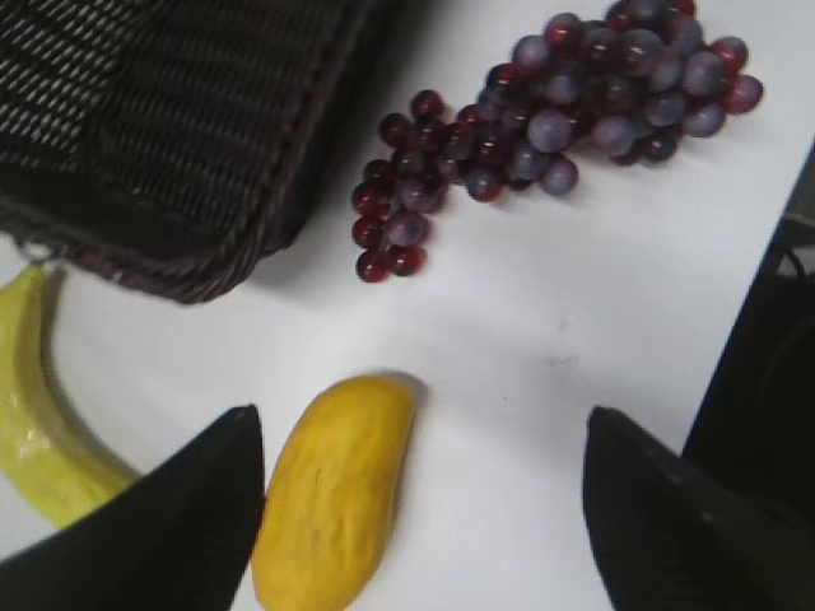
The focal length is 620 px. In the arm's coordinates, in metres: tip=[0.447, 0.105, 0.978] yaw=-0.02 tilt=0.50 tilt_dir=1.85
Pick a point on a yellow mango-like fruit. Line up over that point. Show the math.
Yellow mango-like fruit: at (334, 489)
Going straight down, the gripper lands at: (480, 395)
Gap right in the image ≈ -0.064 m
Gap up in the image ≈ -0.041 m
Image right, in the arm's axes = (cos(yaw), sin(yaw)) = (cos(-0.02), sin(-0.02)) = (1.000, -0.020)
Image up, in the arm's axes = (-sin(yaw), cos(yaw)) = (0.020, 1.000)
Move = gap right × image right + gap up × image up = -0.064 × (1.000, -0.020) + (-0.041) × (0.020, 1.000) = (-0.065, -0.040) m
Goal = tip + move = (0.447, 0.105) + (-0.065, -0.040) = (0.382, 0.065) m
Length of the move = √((-0.065)² + (-0.040)²) = 0.076 m
Lined up before moving (within 0.02 m)? 0.076 ≥ 0.02, so no
